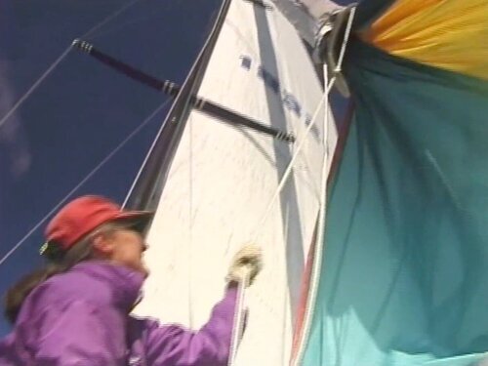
Q: What is the longest measurement of the red baseball cap at (90, 220) in cm? Answer in JSON.
A: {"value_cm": 26}
Q: So how far away from us is the red baseball cap at (90, 220) in this picture in cm? Answer in JSON.
A: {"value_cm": 331}
